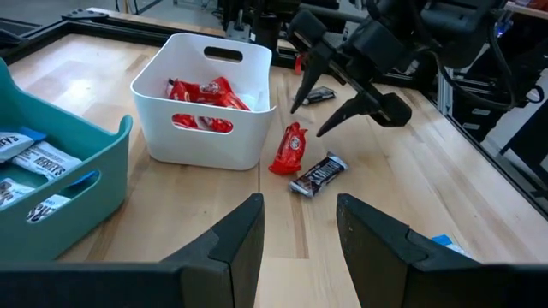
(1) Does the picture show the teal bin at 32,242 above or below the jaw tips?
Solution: Below.
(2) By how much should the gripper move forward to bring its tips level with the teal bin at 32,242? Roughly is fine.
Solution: 4 cm.
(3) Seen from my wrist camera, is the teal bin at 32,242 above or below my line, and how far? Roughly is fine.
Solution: Down by 5 cm.
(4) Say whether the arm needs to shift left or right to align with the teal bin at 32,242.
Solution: Left.
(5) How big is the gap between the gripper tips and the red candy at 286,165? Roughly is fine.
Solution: 20 cm.
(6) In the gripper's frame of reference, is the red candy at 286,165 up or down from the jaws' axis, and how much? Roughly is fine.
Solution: Down by 6 cm.
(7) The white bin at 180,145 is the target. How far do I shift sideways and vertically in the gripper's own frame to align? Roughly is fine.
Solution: Left by 11 cm; down by 3 cm.
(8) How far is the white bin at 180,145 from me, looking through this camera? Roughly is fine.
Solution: 28 cm.
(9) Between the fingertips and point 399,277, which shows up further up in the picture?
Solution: The fingertips.
